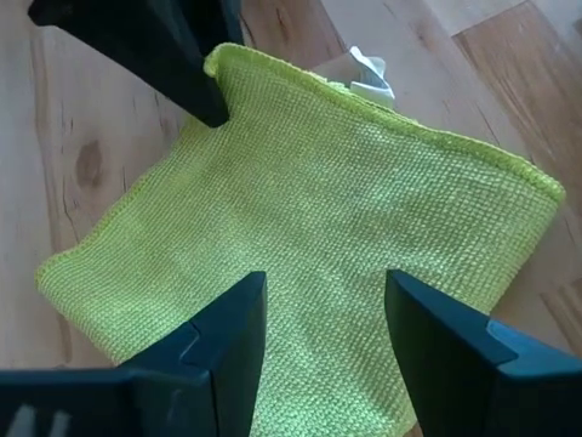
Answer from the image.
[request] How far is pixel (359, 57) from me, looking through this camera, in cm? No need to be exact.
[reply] 19
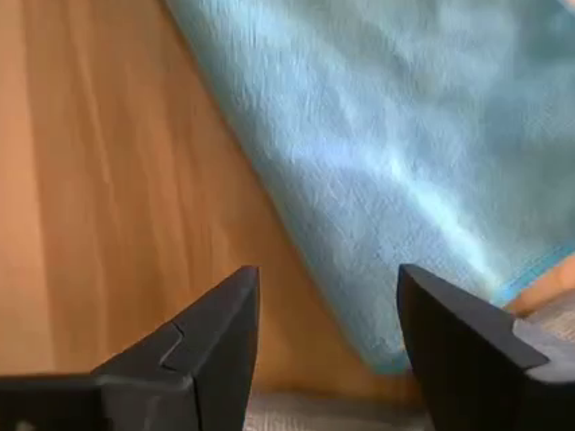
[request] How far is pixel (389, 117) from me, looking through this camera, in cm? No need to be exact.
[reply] 16
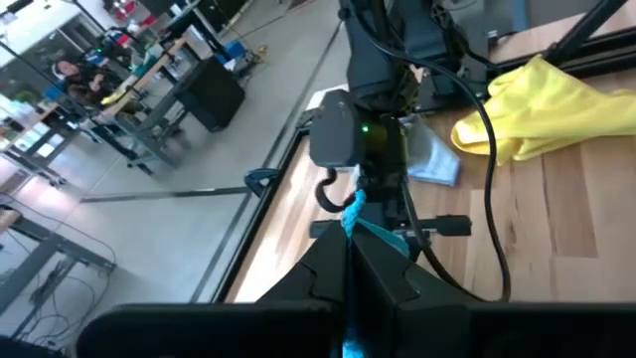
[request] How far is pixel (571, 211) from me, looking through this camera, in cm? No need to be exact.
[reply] 38
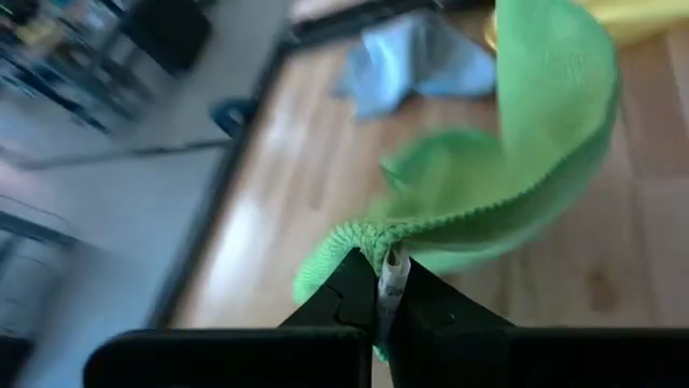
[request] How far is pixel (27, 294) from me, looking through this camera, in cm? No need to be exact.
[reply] 248
